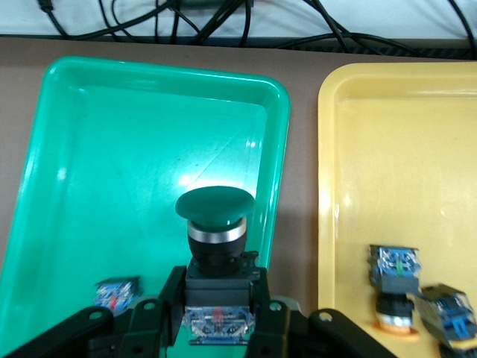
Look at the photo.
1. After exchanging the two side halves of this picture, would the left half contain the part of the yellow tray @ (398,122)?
Yes.
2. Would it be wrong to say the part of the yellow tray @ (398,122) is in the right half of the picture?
No.
